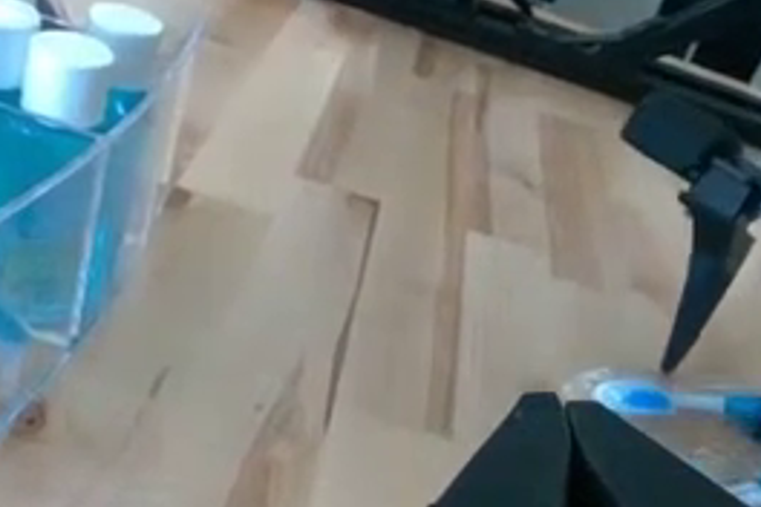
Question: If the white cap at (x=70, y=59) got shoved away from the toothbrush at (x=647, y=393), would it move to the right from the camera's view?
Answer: no

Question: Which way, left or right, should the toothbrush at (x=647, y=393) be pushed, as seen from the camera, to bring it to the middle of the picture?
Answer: left

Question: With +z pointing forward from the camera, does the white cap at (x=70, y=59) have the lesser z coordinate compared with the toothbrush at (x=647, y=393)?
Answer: yes

